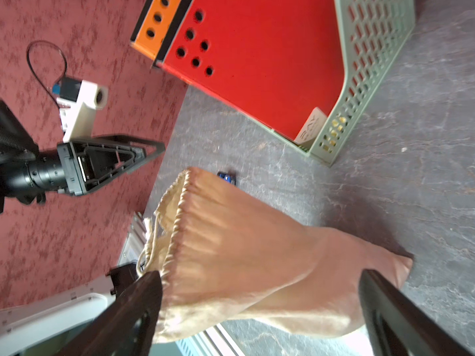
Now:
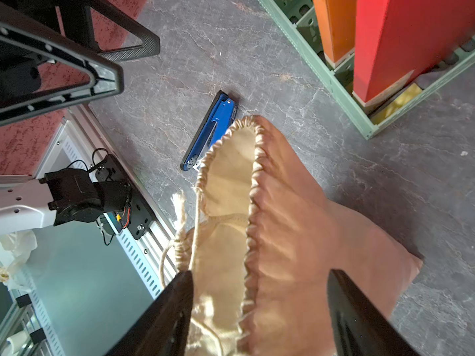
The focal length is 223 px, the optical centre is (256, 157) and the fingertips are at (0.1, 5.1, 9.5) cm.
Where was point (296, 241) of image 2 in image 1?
[223, 233]
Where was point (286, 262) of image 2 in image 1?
[210, 243]
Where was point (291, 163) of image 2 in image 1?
[226, 191]
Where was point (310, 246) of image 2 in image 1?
[239, 238]
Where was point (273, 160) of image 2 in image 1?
[200, 184]
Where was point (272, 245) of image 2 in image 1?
[196, 232]
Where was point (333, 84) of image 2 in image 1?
[279, 138]
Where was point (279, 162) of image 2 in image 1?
[206, 185]
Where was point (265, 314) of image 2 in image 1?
[189, 265]
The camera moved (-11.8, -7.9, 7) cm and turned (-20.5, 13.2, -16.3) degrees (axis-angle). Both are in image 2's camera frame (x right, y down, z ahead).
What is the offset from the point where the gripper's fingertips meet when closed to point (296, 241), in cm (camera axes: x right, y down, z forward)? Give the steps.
Match in image 1: (223, 233)
Lens distortion: small
With the camera's turn undone = (223, 233) rotated by (20.5, -13.2, 16.3) degrees = (161, 134)
Shift in x = 161 − 296 = -135 px
Pixels from centre = 161 − 256 = -95 px
Depth = (focal length × move right − pixels from centre × move ahead) / shift = (223 × (-11.8) − (-95) × 7) / (-135) = (-2631.4 − (-665)) / (-135) = -1966.4 / (-135) = 14.6 cm
Right of the camera ≈ 2.6 cm
Down from the camera ≈ 5.1 cm
Offset = (right, down, depth) − fingertips = (2.6, 5.1, 14.6) − (0.1, 5.1, 9.5) = (2.5, 0.0, 5.1) cm
Between the fingers? no
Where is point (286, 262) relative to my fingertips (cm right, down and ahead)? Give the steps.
Match in image 1: (210, 243)
Lens distortion: small
With the camera's turn undone = (210, 243) rotated by (20.5, -13.2, 16.3) degrees = (145, 140)
Shift in x = 145 − 286 = -141 px
Pixels from centre = 145 − 256 = -111 px
Depth = (focal length × move right − pixels from centre × move ahead) / shift = (223 × (-11.8) − (-111) × 7) / (-141) = (-2631.4 − (-777)) / (-141) = -1854.4 / (-141) = 13.2 cm
Right of the camera ≈ 1.7 cm
Down from the camera ≈ 5.8 cm
Offset = (right, down, depth) − fingertips = (1.7, 5.8, 13.2) − (0.1, 5.1, 9.5) = (1.6, 0.7, 3.7) cm
Between the fingers? no
